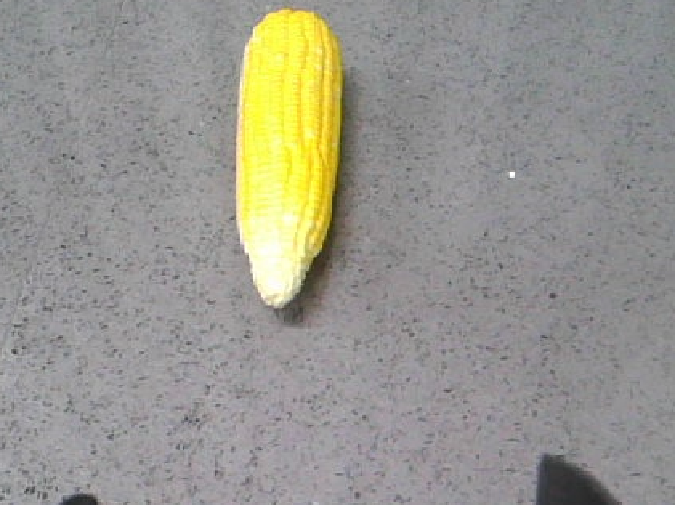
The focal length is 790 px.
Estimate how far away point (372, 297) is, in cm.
35.3
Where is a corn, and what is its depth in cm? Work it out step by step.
Position in the image: (292, 76)
Edges: (238, 156), (337, 161)
Apparent size = √((337 - 238)² + (161 - 156)²) = 99 px
Actual size ≈ 4.5 cm
Depth = focal length · actual size / apparent size = 790 · 4.5 / 99 = 35.9 cm
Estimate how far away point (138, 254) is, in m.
0.37
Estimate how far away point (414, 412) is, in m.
0.32
